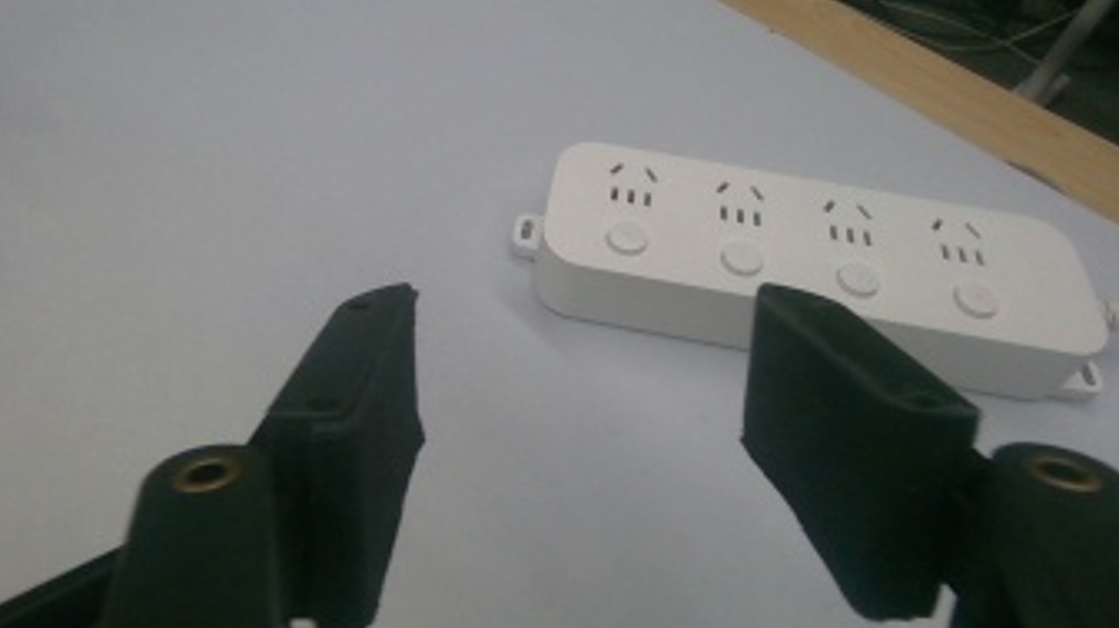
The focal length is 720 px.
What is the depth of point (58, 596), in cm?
6.2
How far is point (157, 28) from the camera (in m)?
0.37
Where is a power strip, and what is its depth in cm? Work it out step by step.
Location: (662, 237)
Edges: (523, 217), (1105, 322)
Size in the image = sqrt((1105 - 523)^2 + (322 - 217)^2) = 591 px
Actual size: about 21.1 cm
Distance from the camera = focal length * actual size / size in the image = 720 * 21.1 / 591 = 25.7 cm
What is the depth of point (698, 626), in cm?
21.1
